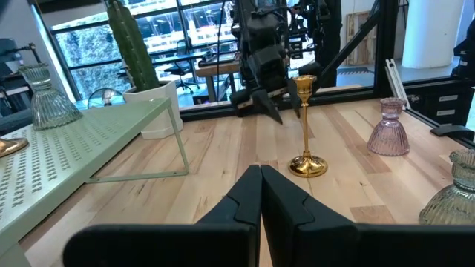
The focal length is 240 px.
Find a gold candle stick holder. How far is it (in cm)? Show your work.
Location: (307, 165)
Edge pixels: (308, 76), (308, 177)
Size in pixels = 177 - 76 = 101 px
True size ~ 17.0 cm
Distance = focal length * true size / size in pixels = 240 * 17.0 / 101 = 40.4 cm
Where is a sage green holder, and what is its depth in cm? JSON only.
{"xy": [48, 169], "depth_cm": 22.6}
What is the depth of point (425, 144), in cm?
44.1
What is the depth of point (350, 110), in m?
0.657
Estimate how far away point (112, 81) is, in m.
4.669
